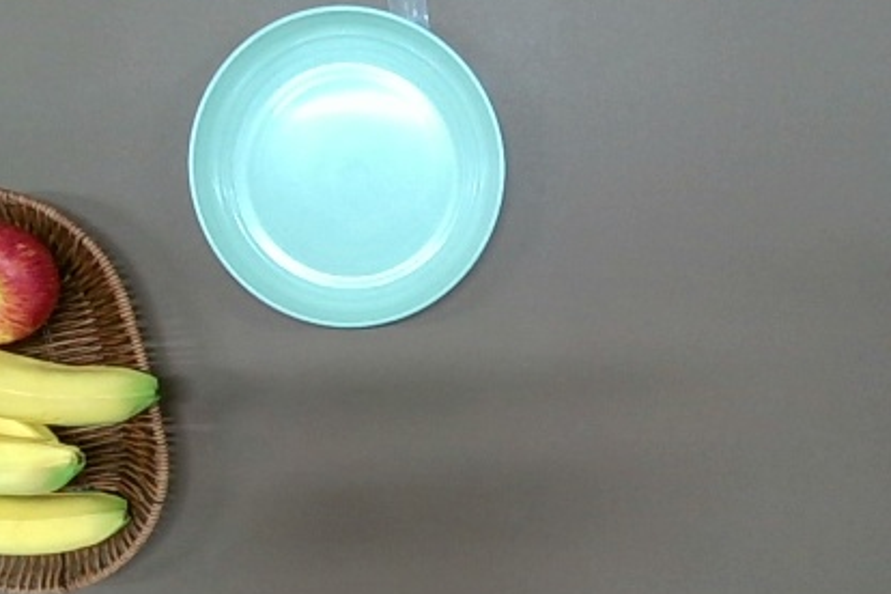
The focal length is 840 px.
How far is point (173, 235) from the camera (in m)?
0.552
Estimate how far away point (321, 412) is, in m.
0.574
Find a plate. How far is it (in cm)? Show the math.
Pixel: (347, 136)
Edges: (347, 7), (347, 326)
Apparent size = 326 − 7 = 319 px
True size ≈ 19.6 cm
Distance = focal length × true size ÷ apparent size = 840 × 19.6 ÷ 319 = 51.6 cm
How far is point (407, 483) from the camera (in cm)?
58.4
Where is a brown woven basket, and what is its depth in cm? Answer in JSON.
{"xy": [93, 326], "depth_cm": 55.3}
